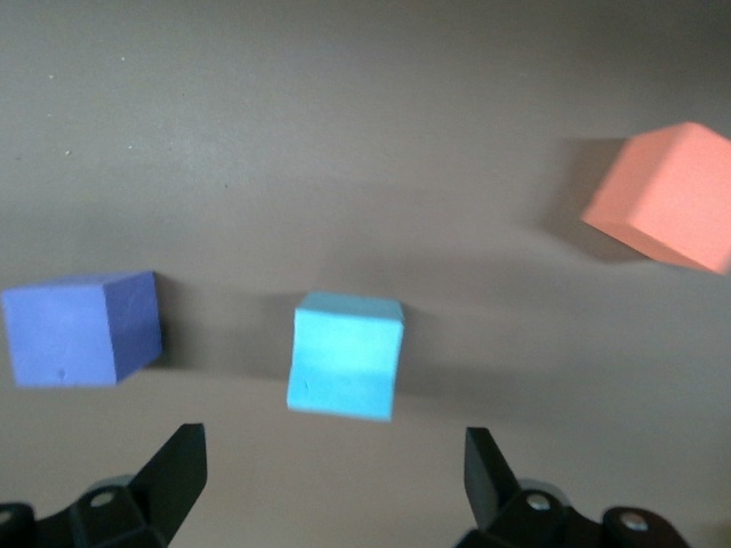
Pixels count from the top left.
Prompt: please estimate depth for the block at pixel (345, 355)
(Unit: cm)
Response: 25.7 cm

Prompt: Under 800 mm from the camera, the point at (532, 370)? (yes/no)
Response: yes

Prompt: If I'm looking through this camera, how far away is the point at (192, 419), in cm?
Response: 33.3 cm

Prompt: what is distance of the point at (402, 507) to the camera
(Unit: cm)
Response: 33.7 cm

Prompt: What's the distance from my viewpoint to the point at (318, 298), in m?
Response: 0.293 m

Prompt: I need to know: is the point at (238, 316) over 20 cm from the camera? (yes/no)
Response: yes

